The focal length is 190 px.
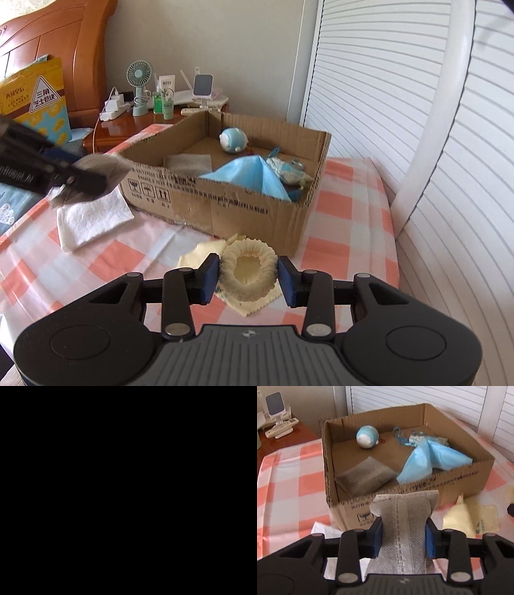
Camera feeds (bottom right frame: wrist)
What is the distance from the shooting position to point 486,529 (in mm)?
264

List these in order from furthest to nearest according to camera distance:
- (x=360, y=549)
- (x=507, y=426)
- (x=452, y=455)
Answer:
(x=507, y=426), (x=452, y=455), (x=360, y=549)

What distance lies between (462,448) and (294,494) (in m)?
0.330

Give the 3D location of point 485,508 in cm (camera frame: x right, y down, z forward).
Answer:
(16.7, 3.4, 29.0)

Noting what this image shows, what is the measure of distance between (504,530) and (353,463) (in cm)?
29.6

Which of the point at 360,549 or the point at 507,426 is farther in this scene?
the point at 507,426

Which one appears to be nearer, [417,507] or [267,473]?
[417,507]

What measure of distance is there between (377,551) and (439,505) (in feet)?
0.655

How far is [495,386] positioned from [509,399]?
4.7 cm

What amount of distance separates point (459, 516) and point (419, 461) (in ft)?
0.346

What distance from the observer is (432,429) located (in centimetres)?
43.2

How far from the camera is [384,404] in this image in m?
0.765

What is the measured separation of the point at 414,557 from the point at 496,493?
26.4 centimetres

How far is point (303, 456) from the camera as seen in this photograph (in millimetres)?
409

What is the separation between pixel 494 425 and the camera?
419 millimetres

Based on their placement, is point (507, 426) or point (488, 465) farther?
point (507, 426)

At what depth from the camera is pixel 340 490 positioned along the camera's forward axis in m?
0.314

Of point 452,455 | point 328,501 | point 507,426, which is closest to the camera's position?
point 328,501

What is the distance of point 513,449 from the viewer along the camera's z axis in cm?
41.4

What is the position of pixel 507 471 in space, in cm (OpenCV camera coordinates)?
(25.8, -3.7, 34.9)

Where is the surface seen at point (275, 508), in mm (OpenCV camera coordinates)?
(-201, 35, 308)

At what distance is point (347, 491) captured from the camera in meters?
0.305

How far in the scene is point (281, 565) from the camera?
0.207 ft
